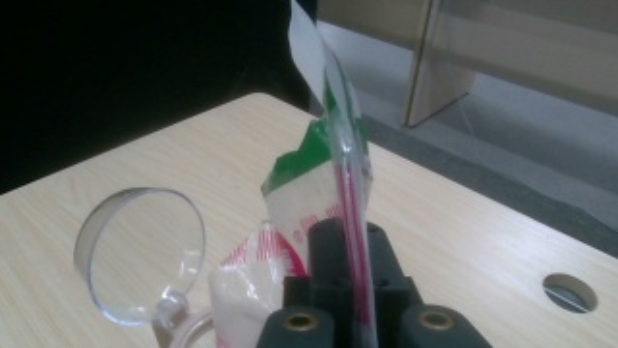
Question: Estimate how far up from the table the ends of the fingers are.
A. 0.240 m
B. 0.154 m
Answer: A.

